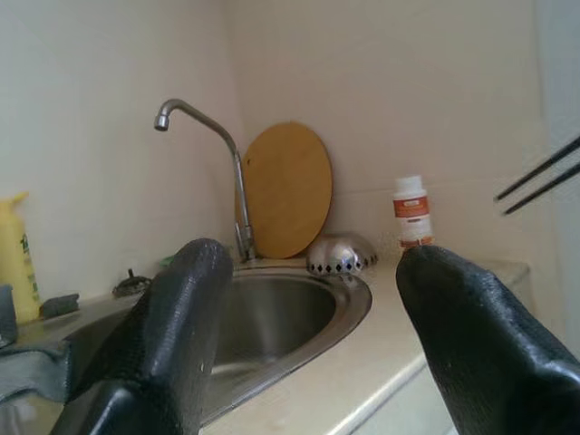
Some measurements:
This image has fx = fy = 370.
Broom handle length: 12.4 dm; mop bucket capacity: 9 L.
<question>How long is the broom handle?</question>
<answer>The broom handle is 12.4 dm long.</answer>
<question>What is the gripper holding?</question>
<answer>Nothing</answer>
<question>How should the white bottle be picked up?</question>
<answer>Grip its sides gently, keeping it upright</answer>
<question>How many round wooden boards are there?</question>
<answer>One</answer>
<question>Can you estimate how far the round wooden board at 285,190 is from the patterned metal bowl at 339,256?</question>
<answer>259 mm</answer>
